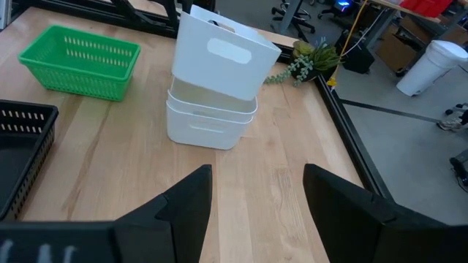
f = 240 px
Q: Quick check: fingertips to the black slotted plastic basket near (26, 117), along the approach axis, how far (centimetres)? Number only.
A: 20
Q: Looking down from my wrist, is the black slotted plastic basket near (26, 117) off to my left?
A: yes
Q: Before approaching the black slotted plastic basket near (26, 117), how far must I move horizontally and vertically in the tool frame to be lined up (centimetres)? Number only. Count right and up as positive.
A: (-29, -4)
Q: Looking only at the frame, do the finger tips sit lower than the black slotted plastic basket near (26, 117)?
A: yes
